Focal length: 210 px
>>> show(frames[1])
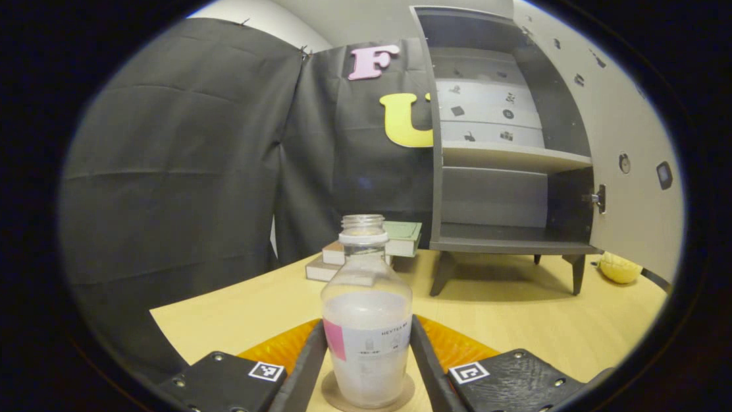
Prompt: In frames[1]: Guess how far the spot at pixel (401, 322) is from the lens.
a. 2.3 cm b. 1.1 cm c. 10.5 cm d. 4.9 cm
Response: c

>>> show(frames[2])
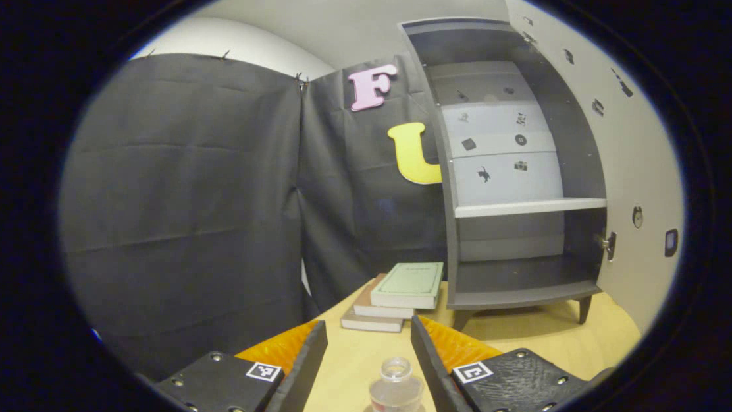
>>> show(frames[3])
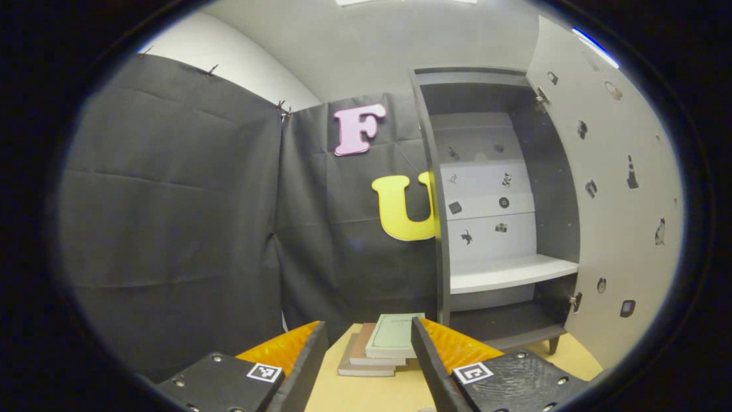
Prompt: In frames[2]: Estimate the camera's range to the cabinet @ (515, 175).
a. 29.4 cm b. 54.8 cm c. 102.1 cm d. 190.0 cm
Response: b

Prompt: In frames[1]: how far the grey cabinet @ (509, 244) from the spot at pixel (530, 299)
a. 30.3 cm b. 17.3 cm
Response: b

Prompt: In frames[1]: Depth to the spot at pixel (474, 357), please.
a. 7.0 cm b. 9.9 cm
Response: a

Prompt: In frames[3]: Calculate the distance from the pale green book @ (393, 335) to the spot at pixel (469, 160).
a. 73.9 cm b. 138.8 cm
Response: a

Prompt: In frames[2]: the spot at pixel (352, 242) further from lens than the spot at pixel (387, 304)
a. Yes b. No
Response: a

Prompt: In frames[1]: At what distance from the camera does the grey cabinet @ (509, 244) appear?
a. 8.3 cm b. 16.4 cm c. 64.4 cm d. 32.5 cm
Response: d

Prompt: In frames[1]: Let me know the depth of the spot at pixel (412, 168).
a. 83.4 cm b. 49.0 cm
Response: a

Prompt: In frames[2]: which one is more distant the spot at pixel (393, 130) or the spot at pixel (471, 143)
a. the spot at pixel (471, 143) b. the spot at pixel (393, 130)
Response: b

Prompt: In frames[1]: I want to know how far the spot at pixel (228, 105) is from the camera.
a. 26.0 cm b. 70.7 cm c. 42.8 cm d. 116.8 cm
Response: b

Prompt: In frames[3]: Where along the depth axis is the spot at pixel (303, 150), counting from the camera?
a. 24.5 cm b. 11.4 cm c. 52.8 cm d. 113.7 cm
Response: d

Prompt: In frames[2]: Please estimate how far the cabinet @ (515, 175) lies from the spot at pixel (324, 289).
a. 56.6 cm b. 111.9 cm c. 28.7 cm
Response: b

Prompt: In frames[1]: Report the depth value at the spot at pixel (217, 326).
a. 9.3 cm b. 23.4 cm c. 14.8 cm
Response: b

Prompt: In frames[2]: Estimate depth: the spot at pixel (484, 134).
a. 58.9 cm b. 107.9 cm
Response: a

